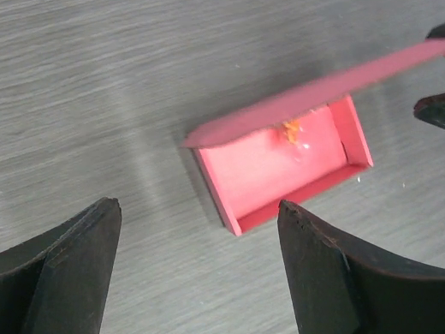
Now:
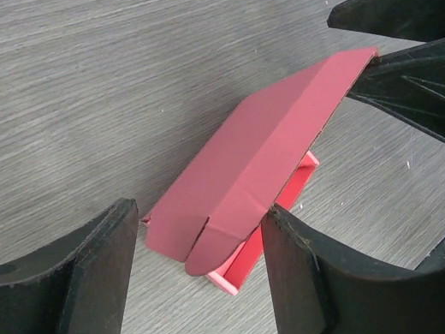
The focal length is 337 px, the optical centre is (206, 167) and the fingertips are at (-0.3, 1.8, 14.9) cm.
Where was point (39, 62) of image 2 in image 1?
[135, 8]
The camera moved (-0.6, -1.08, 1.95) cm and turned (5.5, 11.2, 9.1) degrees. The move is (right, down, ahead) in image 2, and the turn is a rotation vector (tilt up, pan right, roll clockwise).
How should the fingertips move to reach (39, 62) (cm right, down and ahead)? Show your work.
In image 1: (135, 8)
Lens distortion: small
With the camera's turn undone = (135, 8) rotated by (-5.5, -11.2, -9.1) degrees = (44, 55)
Shift in y = 55 - 62 = -7 px, too small to triangulate
Depth ≈ 21.8 cm
Right of the camera = (x - centre x) × depth / focal length = (39 - 206) × 21.8 / 337 = -10.8 cm
Down from the camera = (y - centre y) × depth / focal length = (62 - 167) × 21.8 / 337 = -6.8 cm
From the fingertips = (right, down, depth) - fingertips = (-10.8, -6.8, 21.8) - (-0.3, 1.8, 14.9) = (-10.5, -8.6, 6.9) cm
Between the fingers? no
